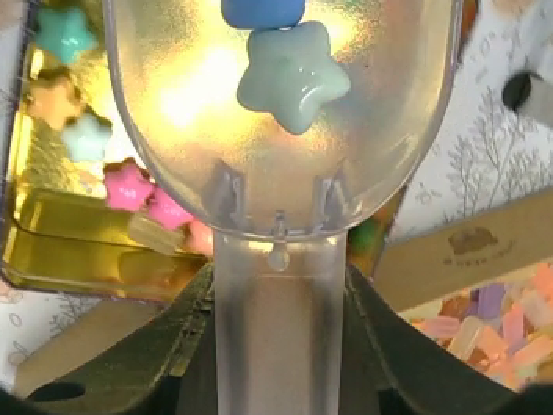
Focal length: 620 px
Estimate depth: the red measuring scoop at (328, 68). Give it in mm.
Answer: I don't see the red measuring scoop anywhere in the frame.
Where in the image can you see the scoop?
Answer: (284, 173)
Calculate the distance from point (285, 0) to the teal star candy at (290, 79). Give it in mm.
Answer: 12 millimeters
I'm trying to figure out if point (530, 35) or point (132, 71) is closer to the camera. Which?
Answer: point (132, 71)
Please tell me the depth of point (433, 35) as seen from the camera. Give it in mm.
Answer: 99 millimeters
